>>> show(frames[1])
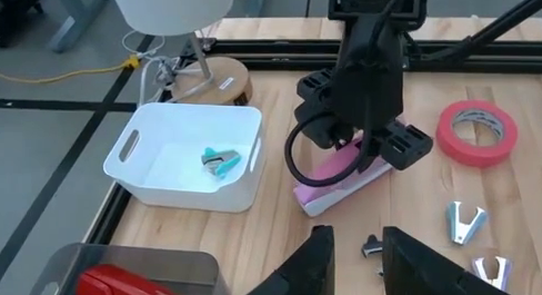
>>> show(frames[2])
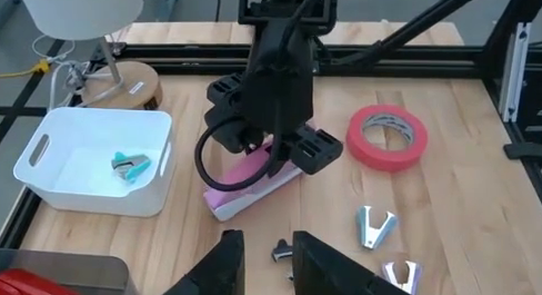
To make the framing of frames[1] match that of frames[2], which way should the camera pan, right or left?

Right

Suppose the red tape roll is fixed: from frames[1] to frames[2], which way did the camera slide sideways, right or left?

Right

